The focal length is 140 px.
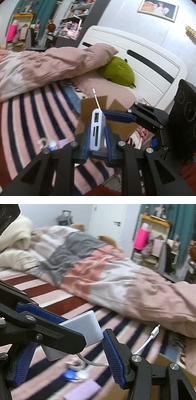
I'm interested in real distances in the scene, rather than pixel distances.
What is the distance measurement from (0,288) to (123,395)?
365 mm

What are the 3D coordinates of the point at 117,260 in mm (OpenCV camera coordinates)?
(113, -227, 743)

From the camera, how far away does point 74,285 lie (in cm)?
63.9

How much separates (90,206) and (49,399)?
12.100 ft

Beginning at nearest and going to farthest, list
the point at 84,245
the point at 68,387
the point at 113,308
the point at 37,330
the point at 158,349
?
the point at 37,330
the point at 68,387
the point at 158,349
the point at 113,308
the point at 84,245

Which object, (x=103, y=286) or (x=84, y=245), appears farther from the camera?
(x=84, y=245)

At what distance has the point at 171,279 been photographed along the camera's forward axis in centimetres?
173.8

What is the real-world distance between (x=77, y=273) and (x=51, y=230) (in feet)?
1.238

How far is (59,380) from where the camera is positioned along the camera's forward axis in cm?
29.3

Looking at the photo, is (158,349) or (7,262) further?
(7,262)

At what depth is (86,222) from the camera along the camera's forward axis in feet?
9.954

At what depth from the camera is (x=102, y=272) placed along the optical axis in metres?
0.641

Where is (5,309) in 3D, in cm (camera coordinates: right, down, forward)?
(-4.7, 0.5, 6.0)

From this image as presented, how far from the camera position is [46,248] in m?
0.721

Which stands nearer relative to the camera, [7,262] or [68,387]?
[68,387]

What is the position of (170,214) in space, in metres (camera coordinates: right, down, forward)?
(1.544, -1.637, 2.031)

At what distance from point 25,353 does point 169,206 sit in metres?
3.002

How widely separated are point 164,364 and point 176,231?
2.795 meters

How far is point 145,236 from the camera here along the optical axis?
2.295 metres

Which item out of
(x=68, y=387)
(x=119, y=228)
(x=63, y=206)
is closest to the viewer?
(x=68, y=387)

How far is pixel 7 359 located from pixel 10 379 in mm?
15

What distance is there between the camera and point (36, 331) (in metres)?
0.070

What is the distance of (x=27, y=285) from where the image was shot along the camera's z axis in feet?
1.908
